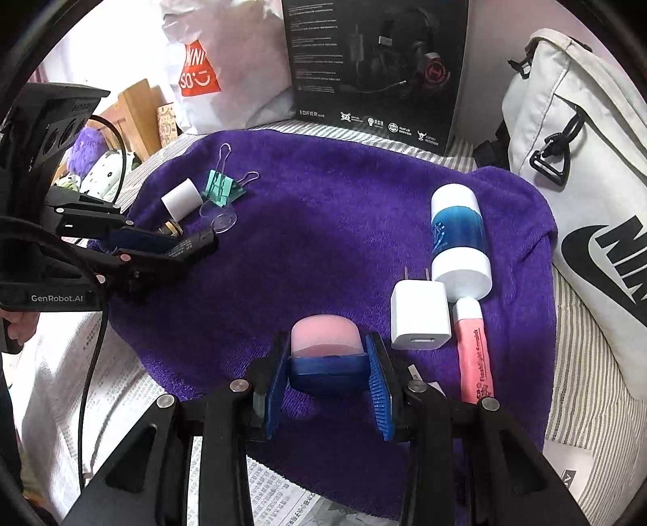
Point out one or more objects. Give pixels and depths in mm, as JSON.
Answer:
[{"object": "pink tube", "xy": [473, 352], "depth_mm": 107}, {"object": "white charger", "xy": [421, 318], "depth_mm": 106}, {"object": "blue bottle", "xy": [459, 239], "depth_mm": 122}]

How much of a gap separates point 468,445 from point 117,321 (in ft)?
0.70

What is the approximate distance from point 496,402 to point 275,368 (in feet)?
0.27

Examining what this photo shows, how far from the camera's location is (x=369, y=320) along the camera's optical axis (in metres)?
0.13

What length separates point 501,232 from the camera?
148 millimetres

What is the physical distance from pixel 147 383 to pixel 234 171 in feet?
0.67

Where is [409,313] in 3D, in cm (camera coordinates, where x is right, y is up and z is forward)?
(3.6, -1.8, 10.9)

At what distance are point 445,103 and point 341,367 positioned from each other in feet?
0.84

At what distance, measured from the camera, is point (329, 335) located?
0.11m

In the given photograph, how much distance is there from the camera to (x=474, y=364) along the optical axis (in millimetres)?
104

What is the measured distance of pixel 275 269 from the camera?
157 millimetres

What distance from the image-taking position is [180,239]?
0.18 metres

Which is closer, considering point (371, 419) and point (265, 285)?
point (371, 419)

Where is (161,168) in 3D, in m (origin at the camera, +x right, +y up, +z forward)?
(-0.170, 0.107, 0.192)

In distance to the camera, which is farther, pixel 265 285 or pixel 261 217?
pixel 261 217

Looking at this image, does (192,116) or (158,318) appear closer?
(158,318)

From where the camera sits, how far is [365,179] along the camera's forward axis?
0.19 m

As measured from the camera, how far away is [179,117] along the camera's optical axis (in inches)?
12.07
